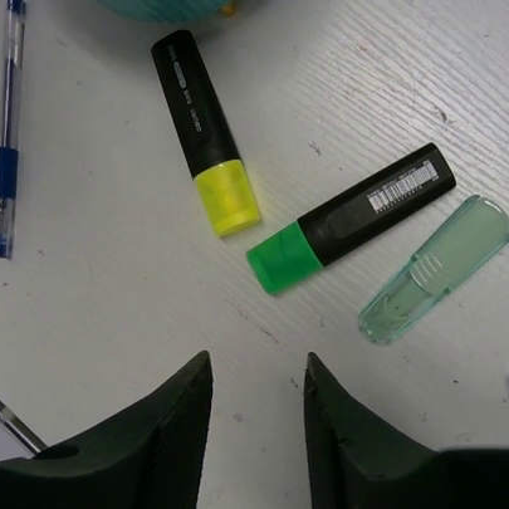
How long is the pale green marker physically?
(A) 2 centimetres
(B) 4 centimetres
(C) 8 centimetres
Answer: C
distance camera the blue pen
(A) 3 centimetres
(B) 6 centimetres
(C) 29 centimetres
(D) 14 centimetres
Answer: C
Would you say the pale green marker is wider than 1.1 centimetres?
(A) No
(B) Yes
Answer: B
